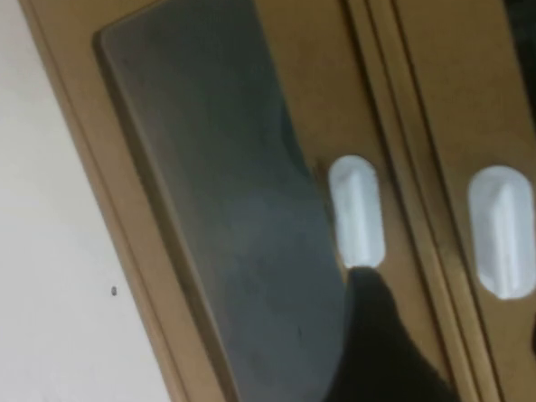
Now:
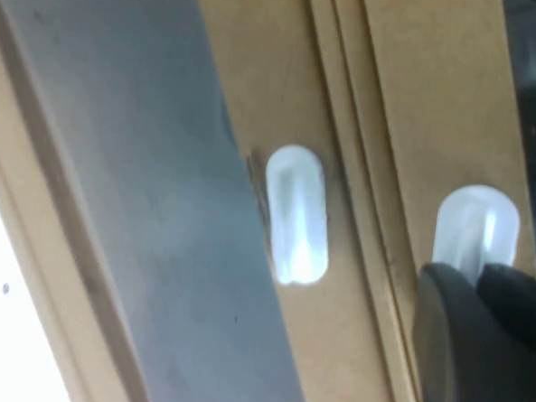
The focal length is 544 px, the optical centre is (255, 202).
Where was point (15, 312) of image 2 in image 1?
[117, 310]
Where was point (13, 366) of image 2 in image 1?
[117, 356]
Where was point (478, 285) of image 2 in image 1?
on the gripper
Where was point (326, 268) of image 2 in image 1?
[383, 253]
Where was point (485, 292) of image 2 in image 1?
on the gripper
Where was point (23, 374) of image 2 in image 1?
[125, 363]
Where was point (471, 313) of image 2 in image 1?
on the gripper
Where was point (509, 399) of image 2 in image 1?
on the gripper
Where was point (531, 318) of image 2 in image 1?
on the gripper
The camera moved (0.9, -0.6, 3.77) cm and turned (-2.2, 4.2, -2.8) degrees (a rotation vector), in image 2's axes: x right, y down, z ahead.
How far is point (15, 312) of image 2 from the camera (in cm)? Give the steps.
Match in image 1: (117, 310)
Lens distortion: small
With the camera's turn undone = (117, 310) rotated by (2.2, -4.2, 2.8) degrees = (70, 283)
Disparity in x = 70 − 15 = 55 px
Pixels from centre = 70 − 255 = -185 px
Depth = (focal length × move right − pixels from centre × move ahead) ÷ disparity = (544 × 0.9 − (-185) × 3.77) ÷ 55 = (489.6 − (-697.45)) ÷ 55 = 1187.05 ÷ 55 = 21.6 cm
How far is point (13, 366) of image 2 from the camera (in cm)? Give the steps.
Match in image 1: (117, 356)
Lens distortion: small
With the camera's turn undone = (117, 356) rotated by (2.2, -4.2, 2.8) degrees = (68, 329)
Disparity in x = 68 − 13 = 55 px
Pixels from centre = 68 − 255 = -187 px
Depth = (focal length × move right − pixels from centre × move ahead) ÷ disparity = (544 × 0.9 − (-187) × 3.77) ÷ 55 = (489.6 − (-704.99)) ÷ 55 = 1194.59 ÷ 55 = 21.7 cm
